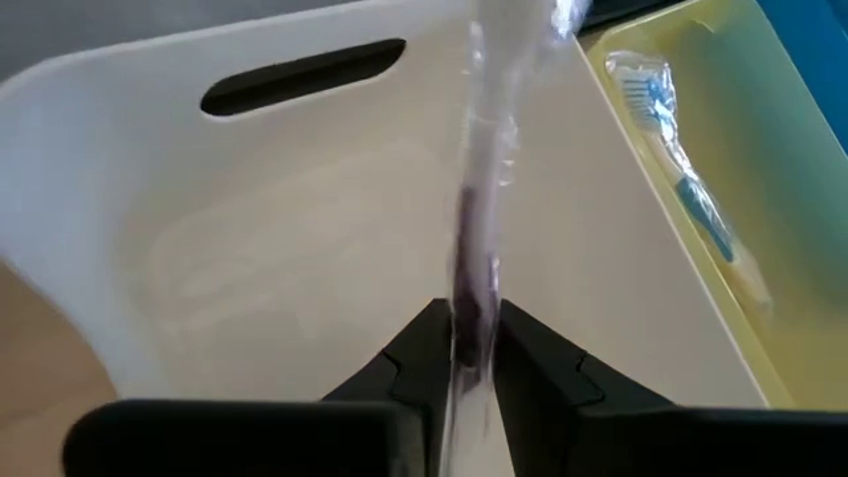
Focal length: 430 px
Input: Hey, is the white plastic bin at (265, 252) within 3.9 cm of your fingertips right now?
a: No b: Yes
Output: a
